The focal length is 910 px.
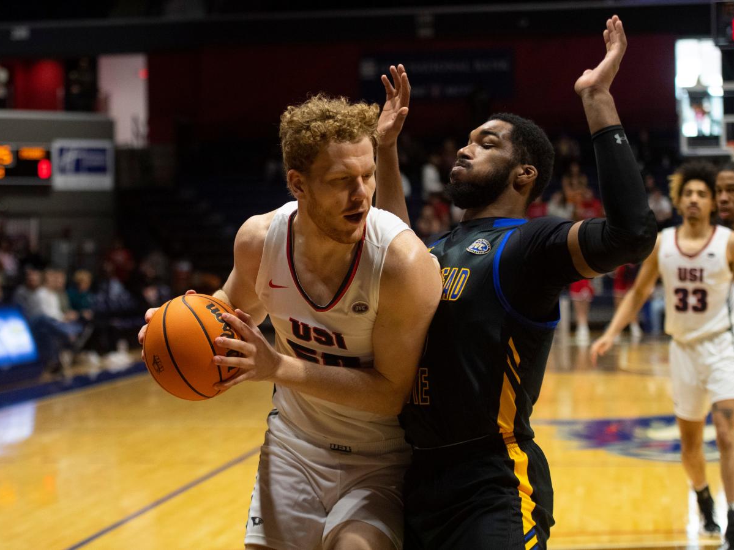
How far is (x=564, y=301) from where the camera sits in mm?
14997

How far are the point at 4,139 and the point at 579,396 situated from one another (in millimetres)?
15343

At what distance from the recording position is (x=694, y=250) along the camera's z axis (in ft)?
17.5

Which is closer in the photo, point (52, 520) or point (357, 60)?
point (52, 520)

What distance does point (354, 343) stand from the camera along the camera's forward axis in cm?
278

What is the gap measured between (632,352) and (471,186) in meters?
11.1

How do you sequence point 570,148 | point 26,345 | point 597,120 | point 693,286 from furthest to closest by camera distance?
point 570,148 → point 26,345 → point 693,286 → point 597,120

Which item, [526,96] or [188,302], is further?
[526,96]

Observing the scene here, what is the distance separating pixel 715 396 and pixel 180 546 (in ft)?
10.0

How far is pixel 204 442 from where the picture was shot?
7694 mm

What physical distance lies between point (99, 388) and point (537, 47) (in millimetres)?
13436

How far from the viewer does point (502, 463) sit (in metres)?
2.69

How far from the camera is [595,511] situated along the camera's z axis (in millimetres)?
5443

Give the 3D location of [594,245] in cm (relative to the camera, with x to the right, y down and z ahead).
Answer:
(62, -8, 246)

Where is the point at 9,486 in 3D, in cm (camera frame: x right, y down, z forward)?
(-248, 147, 629)

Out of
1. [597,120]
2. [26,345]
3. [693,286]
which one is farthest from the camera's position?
[26,345]

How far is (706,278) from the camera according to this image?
208 inches

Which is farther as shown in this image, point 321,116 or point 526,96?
point 526,96

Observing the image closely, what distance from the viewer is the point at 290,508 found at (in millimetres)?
2859

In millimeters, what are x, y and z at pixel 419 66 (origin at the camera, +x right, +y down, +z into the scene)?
(1171, -4701, 20411)

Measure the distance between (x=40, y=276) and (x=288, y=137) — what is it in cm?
1041

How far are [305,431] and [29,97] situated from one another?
2347 centimetres

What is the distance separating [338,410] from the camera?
2900mm
